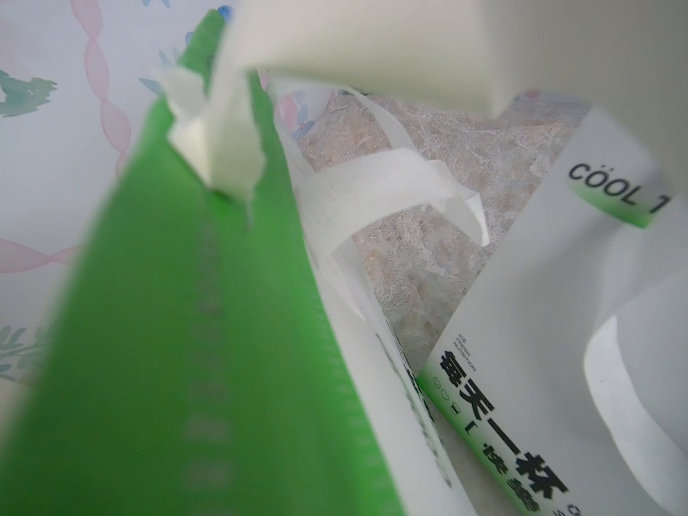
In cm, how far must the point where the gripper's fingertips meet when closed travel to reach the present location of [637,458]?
12.5

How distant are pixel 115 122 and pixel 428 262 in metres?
0.40

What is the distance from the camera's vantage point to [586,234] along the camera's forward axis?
0.13 metres

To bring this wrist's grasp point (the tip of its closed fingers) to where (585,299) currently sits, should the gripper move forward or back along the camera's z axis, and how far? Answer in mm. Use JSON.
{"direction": "forward", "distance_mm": 34}

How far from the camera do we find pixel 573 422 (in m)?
0.14

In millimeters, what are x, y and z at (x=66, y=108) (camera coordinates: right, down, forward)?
(-290, -147, 273)

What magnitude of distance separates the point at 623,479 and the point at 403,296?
0.685 ft

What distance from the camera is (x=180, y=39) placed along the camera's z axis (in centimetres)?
34.5

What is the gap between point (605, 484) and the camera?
0.462ft

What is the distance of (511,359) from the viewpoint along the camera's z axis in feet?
0.53

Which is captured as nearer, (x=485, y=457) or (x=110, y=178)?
(x=485, y=457)

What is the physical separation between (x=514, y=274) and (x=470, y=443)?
0.13 m

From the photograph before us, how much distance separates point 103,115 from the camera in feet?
0.99

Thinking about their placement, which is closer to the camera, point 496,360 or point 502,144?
point 496,360

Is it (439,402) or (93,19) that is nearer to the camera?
(439,402)

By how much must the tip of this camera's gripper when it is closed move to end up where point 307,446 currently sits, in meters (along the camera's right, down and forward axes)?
(0.006, -0.028, -0.054)

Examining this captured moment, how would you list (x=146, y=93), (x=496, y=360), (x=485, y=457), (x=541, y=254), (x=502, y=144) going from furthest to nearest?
(x=502, y=144), (x=146, y=93), (x=485, y=457), (x=496, y=360), (x=541, y=254)

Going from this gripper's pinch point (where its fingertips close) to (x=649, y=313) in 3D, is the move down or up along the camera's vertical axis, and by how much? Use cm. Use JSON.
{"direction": "up", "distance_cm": 3.4}

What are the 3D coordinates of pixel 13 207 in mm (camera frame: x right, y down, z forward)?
(-338, -49, 259)

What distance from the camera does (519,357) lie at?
157mm

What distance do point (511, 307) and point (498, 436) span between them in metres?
0.08

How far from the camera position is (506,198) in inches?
14.58

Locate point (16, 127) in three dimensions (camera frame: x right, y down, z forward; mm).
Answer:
(-317, -119, 247)

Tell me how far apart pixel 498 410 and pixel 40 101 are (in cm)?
45.9

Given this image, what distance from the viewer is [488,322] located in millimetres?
172

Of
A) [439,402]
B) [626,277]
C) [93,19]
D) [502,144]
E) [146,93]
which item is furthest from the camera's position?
[502,144]
